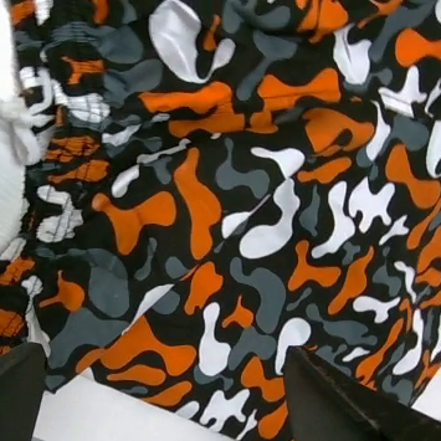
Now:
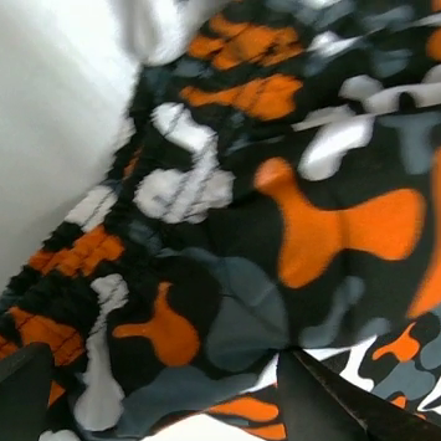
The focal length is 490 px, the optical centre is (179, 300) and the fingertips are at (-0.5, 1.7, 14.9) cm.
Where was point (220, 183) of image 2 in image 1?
[77, 214]
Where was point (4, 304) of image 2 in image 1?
out of view
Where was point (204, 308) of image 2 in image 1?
[83, 276]
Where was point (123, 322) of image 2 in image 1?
[43, 299]
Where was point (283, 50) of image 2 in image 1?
[91, 147]
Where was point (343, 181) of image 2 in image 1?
[131, 195]
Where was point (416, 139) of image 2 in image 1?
[161, 169]
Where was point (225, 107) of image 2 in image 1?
[72, 180]
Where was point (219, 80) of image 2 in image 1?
[65, 168]
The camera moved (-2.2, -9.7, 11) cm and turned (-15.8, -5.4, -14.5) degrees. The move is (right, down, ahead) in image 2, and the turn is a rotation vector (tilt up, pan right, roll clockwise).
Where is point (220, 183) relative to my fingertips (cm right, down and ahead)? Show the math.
In image 1: (77, 214)
Lens distortion: small
Without the rotation = (77, 214) rotated by (15.8, 5.4, 14.5) degrees = (161, 47)
Disparity in y = 47 - 183 = -136 px
Pixels from centre = 47 - 300 = -253 px
Depth = (focal length * move down - pixels from centre * move ahead) / disparity = (490 * (-9.7) - (-253) * 11) / (-136) = (-4753 - (-2783)) / (-136) = -1970 / (-136) = 14.5 cm
Right of the camera = (x - centre x) * depth / focal length = (220 - 179) * 14.5 / 490 = 1.2 cm
Down from the camera = (y - centre y) * depth / focal length = (183 - 300) * 14.5 / 490 = -3.5 cm
From the fingertips = (right, down, depth) - fingertips = (1.2, -3.5, 14.5) - (-0.5, 1.7, 14.9) = (1.7, -5.2, -0.4) cm
If I closed now, would that point be between the fingertips? no
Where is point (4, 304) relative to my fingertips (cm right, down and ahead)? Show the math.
In image 1: out of view, so can't triangulate
Depth by eye ≈ 16.1 cm
Right of the camera = (x - centre x) * depth / focal length = (4 - 179) * 16.1 / 490 = -5.8 cm
Down from the camera = (y - centre y) * depth / focal length = (304 - 300) * 16.1 / 490 = 0.1 cm
From the fingertips = (right, down, depth) - fingertips = (-5.8, 0.1, 16.1) - (-0.5, 1.7, 14.9) = (-5.3, -1.6, 1.2) cm
If I closed now, would that point be between the fingertips? no
